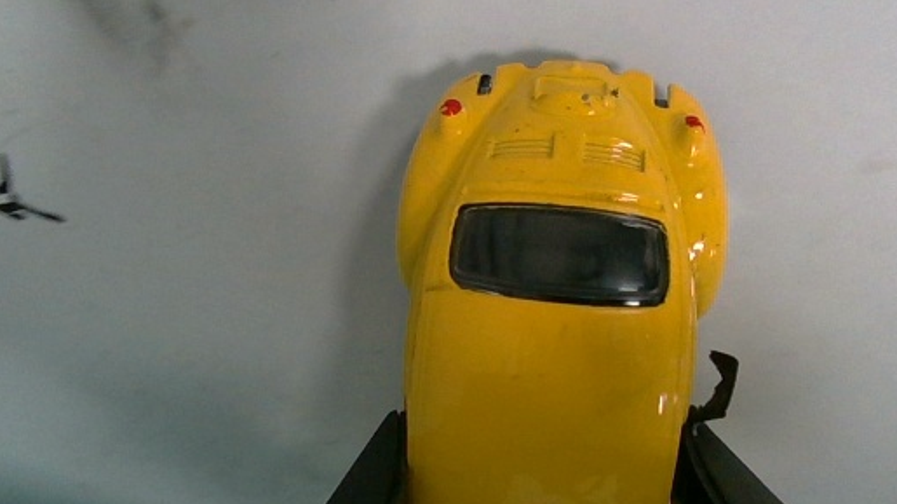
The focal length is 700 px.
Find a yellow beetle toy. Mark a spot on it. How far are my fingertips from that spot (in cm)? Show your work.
Where the fingertips would meet: pixel (523, 418), depth ≈ 10.2 cm
Yellow beetle toy: pixel (554, 368), depth ≈ 7.8 cm
Ahead = object depth - fingertip depth = 7.8 - 10.2 = -2.4 cm
Right of the fingertips ≈ 0.1 cm
Down from the fingertips ≈ -1.0 cm
Total distance = √(ahead² + right² + down²) = √((-2.4)² + 0.1² + (-1.0)²) = 2.6 cm
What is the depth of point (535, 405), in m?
0.079
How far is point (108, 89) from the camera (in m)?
0.119
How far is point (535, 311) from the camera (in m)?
0.078
